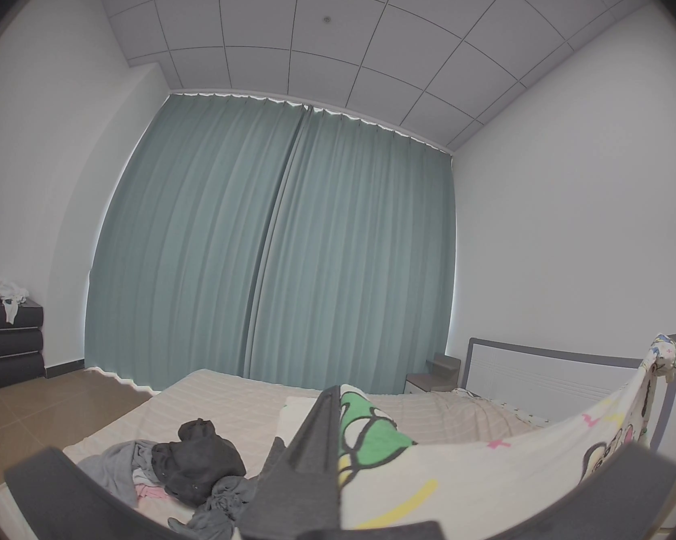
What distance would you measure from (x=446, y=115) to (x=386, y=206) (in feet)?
3.867

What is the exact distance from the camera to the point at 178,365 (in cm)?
130.1

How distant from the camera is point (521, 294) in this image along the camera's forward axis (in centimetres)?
111.6

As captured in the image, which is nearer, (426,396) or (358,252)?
(426,396)

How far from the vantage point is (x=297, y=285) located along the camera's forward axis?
1574 mm

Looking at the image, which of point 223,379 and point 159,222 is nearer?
point 223,379

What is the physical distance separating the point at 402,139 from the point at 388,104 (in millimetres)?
421

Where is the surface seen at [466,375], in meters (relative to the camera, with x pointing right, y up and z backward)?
(1.045, -0.853, -1.407)

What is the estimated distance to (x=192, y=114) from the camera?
5.159 ft

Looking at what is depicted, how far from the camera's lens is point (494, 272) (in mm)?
1401

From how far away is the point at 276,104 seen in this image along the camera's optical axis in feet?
5.837

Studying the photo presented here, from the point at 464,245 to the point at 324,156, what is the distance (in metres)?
1.557

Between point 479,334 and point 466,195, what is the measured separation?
4.480 ft

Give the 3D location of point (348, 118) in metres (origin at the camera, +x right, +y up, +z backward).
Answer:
(0.110, 1.591, -1.926)

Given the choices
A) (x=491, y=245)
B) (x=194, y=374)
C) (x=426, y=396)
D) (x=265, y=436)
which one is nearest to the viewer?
(x=265, y=436)

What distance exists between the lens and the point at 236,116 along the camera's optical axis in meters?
1.666

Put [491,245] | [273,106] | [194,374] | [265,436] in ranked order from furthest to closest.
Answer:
[273,106], [491,245], [194,374], [265,436]

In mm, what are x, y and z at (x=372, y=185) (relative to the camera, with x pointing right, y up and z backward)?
(314, 787, -1851)

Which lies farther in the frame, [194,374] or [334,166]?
[334,166]

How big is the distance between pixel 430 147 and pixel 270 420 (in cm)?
283.7

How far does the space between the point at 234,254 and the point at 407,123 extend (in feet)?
7.041

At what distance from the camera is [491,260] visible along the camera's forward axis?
4.770ft

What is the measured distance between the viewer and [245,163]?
5.300 ft
